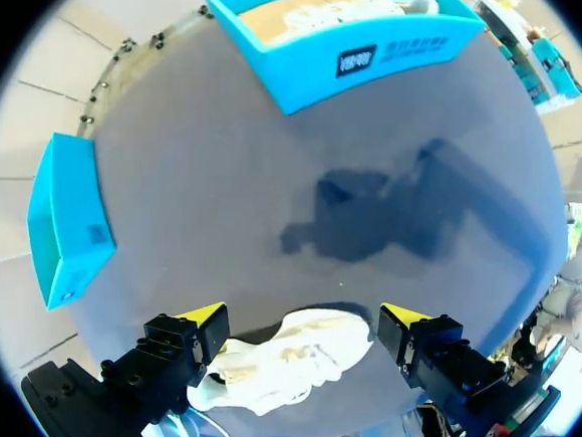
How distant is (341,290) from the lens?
0.906ft

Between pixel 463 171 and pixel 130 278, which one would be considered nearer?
pixel 463 171

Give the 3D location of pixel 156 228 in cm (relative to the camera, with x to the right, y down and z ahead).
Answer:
(-22.9, 1.4, 30.5)

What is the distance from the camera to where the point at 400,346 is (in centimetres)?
7.2

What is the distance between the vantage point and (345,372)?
11.04 inches

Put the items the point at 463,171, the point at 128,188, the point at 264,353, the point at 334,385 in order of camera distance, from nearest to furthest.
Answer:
the point at 264,353 → the point at 463,171 → the point at 334,385 → the point at 128,188

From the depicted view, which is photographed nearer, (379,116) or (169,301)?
(379,116)

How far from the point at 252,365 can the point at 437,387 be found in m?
0.221

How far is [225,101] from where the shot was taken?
284mm

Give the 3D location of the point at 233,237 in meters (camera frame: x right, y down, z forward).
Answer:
(-0.082, 0.026, 0.290)

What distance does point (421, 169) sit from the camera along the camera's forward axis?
256mm

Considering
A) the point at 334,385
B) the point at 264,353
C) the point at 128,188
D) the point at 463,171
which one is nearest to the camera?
the point at 264,353

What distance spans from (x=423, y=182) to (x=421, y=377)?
10.73 inches

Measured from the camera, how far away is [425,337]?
5.8 centimetres

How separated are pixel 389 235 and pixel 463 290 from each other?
183 mm

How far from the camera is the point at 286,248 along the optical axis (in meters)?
0.282

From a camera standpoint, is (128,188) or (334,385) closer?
(334,385)

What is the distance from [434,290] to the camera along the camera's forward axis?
10.23 inches

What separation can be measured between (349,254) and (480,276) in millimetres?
257

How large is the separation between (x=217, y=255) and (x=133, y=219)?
19.1 centimetres

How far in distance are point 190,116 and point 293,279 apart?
307 millimetres

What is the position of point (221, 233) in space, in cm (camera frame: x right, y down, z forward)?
(-10.0, 2.1, 29.2)

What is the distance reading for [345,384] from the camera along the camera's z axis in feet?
0.923
